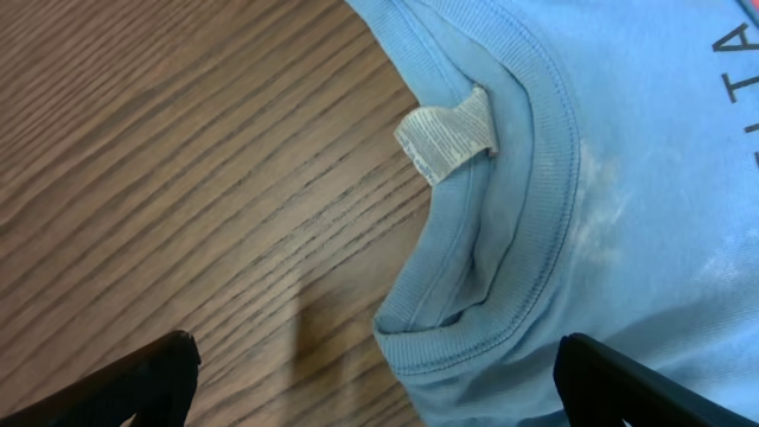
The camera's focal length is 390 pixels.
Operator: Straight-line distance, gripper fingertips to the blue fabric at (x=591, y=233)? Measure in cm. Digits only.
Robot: 9.5
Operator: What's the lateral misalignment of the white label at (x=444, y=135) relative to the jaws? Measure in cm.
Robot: 2.5 right
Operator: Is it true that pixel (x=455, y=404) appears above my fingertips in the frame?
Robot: no
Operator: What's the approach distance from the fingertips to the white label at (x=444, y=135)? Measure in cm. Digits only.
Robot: 6.9
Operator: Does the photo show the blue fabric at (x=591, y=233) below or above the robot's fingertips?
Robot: above
